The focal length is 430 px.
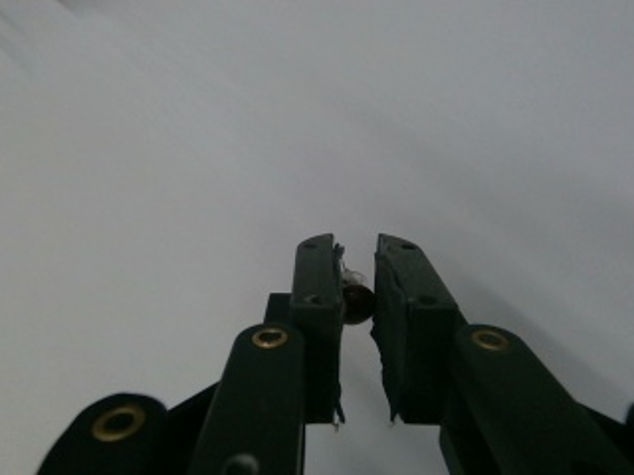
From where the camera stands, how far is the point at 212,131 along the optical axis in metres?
0.187

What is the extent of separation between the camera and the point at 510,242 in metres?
0.147

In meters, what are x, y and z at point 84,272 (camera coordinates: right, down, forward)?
(-0.092, 0.014, 0.169)

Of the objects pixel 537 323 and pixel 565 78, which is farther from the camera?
pixel 565 78

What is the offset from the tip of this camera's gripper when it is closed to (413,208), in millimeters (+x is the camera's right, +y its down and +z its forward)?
(28, -17, 45)

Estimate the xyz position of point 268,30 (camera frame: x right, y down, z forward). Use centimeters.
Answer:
(-2.3, -10.0, 20.6)

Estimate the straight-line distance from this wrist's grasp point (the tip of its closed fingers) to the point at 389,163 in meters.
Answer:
0.068

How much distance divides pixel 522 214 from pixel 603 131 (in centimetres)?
4.6

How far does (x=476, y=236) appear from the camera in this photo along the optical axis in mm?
150

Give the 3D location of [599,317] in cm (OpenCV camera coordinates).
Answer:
(8.7, 2.5, 13.4)

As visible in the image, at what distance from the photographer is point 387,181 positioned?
0.164 m

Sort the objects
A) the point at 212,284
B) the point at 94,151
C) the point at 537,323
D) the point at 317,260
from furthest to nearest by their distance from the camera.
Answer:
the point at 94,151 > the point at 212,284 > the point at 537,323 > the point at 317,260

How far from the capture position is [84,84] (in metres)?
0.212

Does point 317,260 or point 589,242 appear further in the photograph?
point 589,242

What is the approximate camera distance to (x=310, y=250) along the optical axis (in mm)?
95

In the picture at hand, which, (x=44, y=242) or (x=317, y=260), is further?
(x=44, y=242)

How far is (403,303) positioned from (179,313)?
0.105m

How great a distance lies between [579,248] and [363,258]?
7.1 cm

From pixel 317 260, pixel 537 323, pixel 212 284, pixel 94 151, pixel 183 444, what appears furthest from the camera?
pixel 94 151

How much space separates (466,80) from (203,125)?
0.113m

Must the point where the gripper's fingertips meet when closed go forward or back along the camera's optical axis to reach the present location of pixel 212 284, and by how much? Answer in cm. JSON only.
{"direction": "forward", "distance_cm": 4.6}

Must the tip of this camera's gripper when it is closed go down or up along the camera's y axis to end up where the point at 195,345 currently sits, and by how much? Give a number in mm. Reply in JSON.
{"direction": "down", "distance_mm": 31}

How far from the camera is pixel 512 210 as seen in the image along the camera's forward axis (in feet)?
0.497

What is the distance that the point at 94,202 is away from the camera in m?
0.181

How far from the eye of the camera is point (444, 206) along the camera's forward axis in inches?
6.14

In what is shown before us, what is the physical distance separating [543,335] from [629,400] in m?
0.027

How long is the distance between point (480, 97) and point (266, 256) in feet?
0.345
